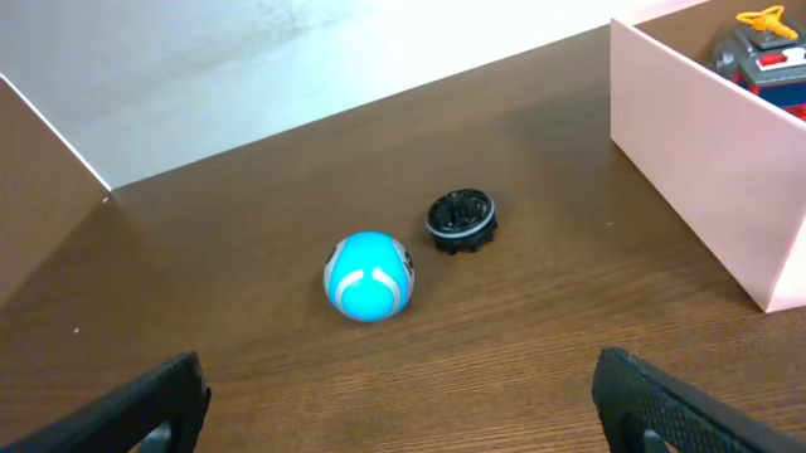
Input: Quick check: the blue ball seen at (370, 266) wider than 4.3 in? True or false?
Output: false
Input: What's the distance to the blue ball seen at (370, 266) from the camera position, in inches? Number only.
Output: 9.9
